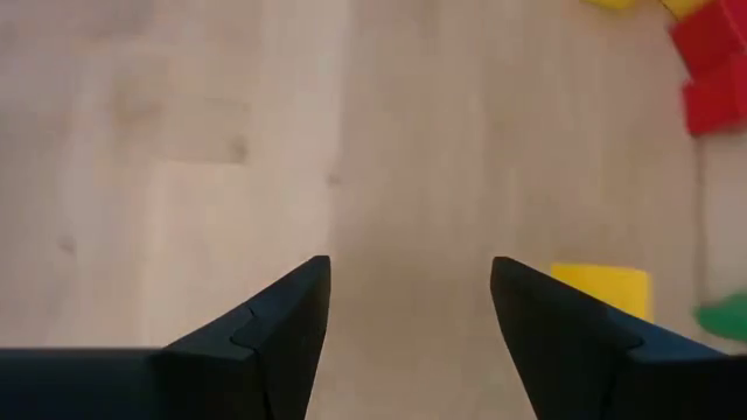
Operator: If the red cube located at (709, 34) were pushed sideways toward the image's nearest edge, would it go left or right?
Robot: right
Operator: Rotate this image 180 degrees: would the red cube located at (709, 34) then appear lower than the yellow block located at (615, 285)?
Robot: yes
Operator: Scanning the gripper left-to-right across the camera view, does it line up with the yellow block located at (615, 285) after or before crossing where it is now?
Robot: after
